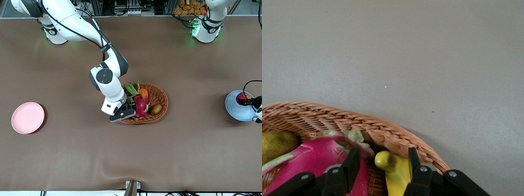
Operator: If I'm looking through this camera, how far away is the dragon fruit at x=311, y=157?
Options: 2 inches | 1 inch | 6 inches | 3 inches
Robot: 6 inches
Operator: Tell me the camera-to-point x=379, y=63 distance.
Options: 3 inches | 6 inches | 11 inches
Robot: 11 inches
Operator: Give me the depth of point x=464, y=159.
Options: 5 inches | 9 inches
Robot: 9 inches
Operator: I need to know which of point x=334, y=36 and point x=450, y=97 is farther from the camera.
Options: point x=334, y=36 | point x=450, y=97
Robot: point x=334, y=36
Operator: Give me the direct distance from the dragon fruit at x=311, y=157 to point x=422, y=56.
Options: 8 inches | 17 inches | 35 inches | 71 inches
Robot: 8 inches
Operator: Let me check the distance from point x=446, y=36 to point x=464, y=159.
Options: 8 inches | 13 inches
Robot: 8 inches
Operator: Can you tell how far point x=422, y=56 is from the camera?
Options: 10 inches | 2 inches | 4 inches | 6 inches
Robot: 10 inches
